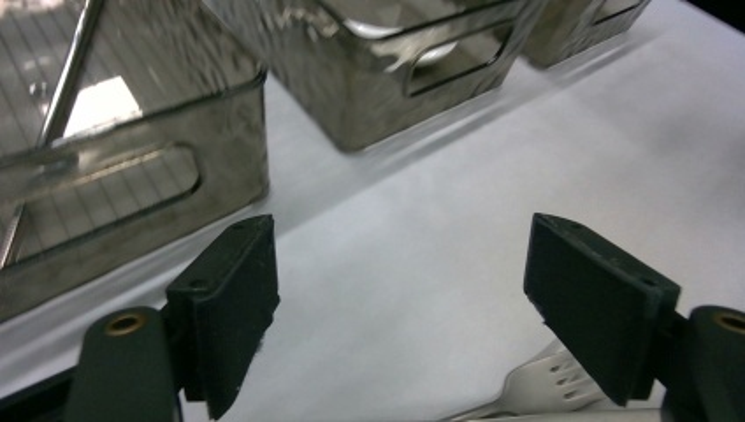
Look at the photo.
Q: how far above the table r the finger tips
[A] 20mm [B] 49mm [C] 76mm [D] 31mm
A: C
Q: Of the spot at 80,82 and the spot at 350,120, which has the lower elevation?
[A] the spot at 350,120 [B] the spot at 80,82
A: B
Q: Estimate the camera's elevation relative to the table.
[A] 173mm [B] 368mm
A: A
